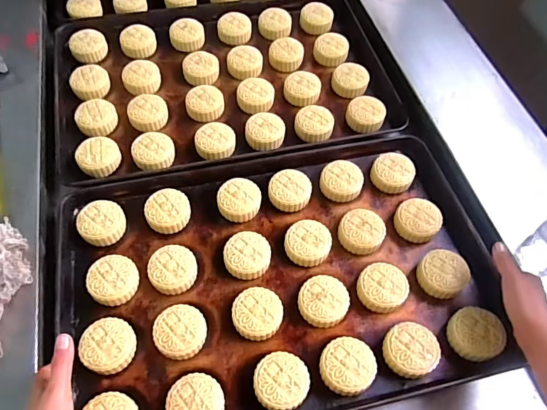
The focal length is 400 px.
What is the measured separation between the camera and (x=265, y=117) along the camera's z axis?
0.715 m

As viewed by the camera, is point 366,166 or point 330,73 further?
point 330,73

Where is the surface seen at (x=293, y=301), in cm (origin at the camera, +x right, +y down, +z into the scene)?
(2.7, 13.6, 55.9)

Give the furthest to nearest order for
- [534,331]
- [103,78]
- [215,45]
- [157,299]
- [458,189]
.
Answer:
[215,45]
[103,78]
[458,189]
[157,299]
[534,331]

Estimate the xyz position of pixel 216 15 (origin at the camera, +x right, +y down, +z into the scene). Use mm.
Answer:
(-118, -389, 873)

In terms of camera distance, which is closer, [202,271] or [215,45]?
[202,271]

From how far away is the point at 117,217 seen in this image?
60.2 cm

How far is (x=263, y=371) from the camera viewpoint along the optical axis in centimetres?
47.8

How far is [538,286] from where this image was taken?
503 millimetres

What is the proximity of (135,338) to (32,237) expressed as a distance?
218mm

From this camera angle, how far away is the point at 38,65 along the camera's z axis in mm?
764

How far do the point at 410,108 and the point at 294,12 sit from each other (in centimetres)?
33.0

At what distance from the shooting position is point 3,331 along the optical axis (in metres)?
0.497

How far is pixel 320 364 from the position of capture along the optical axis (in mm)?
498

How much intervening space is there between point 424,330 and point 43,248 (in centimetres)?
53.8

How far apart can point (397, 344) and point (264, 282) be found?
0.643 feet

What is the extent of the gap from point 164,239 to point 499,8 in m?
1.411

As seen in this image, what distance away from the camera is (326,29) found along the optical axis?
0.877 meters

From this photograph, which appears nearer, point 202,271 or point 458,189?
point 202,271

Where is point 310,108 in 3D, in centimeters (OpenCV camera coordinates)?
(6.5, -16.9, 73.4)

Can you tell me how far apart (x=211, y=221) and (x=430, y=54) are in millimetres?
535

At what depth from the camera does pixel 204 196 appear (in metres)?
0.652

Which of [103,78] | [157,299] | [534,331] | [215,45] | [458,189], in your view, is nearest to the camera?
[534,331]
